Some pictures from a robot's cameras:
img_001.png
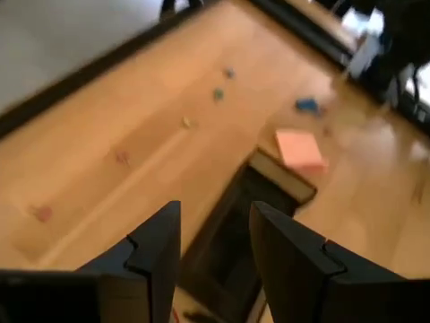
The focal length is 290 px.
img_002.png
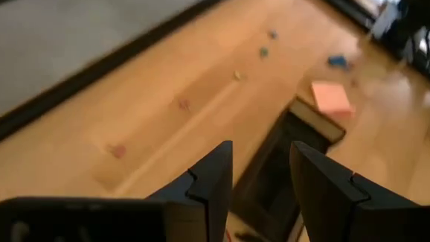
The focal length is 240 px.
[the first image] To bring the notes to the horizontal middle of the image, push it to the left.
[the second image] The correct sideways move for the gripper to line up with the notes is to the right.
